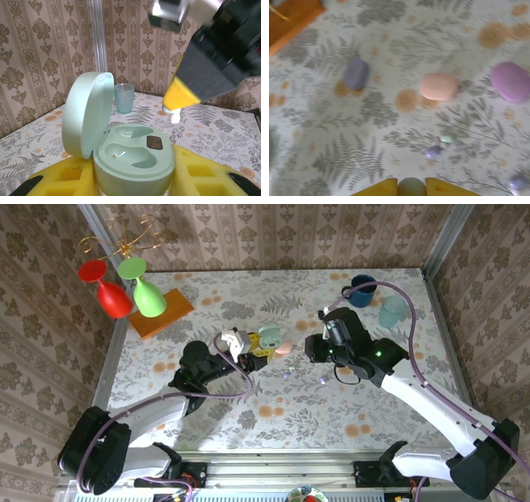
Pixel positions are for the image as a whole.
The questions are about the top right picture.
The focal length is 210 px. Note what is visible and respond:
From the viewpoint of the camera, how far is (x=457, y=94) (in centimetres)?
32.2

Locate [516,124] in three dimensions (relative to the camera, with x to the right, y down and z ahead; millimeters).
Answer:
(159, 36, 274)

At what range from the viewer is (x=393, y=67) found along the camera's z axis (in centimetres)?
39.0

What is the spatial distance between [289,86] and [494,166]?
465 mm

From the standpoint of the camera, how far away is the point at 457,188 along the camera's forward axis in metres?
0.077

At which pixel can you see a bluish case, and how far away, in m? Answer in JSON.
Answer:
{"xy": [356, 73], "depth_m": 0.390}

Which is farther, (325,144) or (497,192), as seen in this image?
(325,144)

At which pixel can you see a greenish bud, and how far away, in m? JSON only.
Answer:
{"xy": [448, 138], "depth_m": 0.295}

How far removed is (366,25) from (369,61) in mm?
92

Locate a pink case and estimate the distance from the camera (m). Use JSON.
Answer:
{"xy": [439, 86], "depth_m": 0.311}

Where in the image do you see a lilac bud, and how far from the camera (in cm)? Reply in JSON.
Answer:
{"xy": [433, 152], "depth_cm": 29.7}

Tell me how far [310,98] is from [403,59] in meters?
0.224

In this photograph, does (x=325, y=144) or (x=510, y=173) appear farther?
(x=325, y=144)

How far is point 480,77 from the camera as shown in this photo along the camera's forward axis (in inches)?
12.42

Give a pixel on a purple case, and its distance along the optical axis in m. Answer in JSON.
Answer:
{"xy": [511, 81], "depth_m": 0.268}

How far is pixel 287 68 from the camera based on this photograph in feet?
1.715

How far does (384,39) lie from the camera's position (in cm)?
42.0

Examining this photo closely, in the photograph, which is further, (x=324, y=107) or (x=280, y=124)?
(x=280, y=124)

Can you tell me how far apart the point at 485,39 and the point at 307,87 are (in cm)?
37.7

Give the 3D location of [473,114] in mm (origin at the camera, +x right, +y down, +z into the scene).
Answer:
(109, 24, 303)

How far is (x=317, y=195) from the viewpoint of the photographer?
0.375 m

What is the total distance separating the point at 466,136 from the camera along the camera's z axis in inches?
11.70
